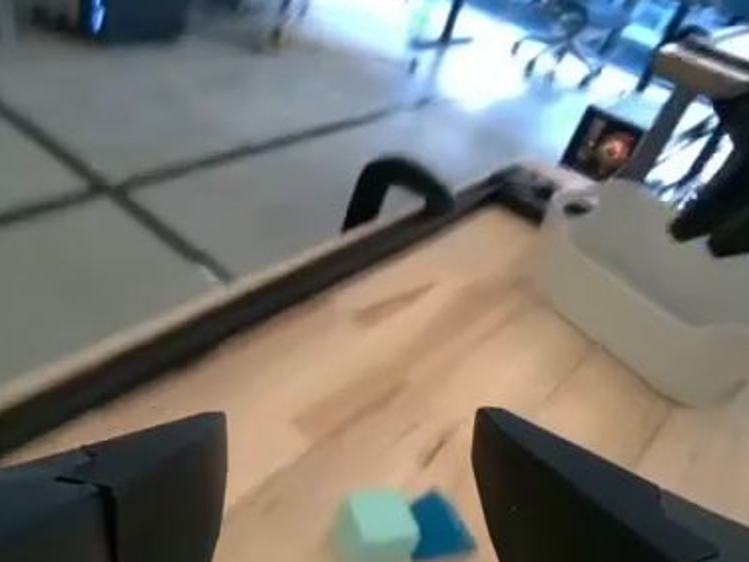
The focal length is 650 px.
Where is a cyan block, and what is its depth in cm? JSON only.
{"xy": [377, 533], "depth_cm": 30.9}
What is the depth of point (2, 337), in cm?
154.9
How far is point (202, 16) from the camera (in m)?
3.84
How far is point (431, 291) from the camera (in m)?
0.54
